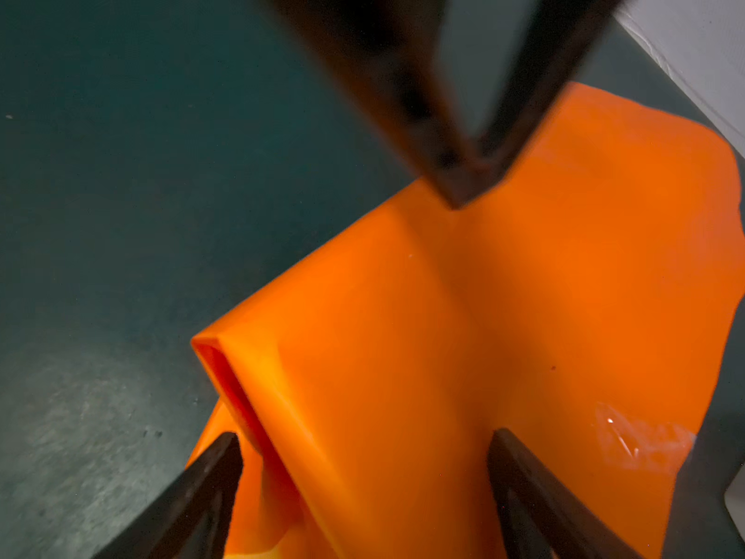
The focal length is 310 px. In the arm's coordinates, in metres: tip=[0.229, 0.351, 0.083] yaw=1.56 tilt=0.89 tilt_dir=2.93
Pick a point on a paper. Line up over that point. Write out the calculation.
Paper: at (505, 315)
Spot straight below the gripper: (319, 439)
Error right in the picture ≈ 0.059 m
Error up in the picture ≈ 0.044 m
Picture right, in the arm's axes = (cos(yaw), sin(yaw)) = (cos(1.56), sin(1.56)) = (0.011, 1.000)
Picture up, in the arm's axes = (-sin(yaw), cos(yaw)) = (-1.000, 0.011)
Move = error right · picture right + error up · picture up = 0.059 · (0.011, 1.000) + 0.044 · (-1.000, 0.011) = (-0.043, 0.059) m
New position = tip + move = (0.229, 0.351) + (-0.043, 0.059) = (0.186, 0.410) m
Distance to move = √((-0.043)² + 0.059²) = 0.073 m
Lined up before moving (within 0.02 m)? 0.073 ≥ 0.02, so no
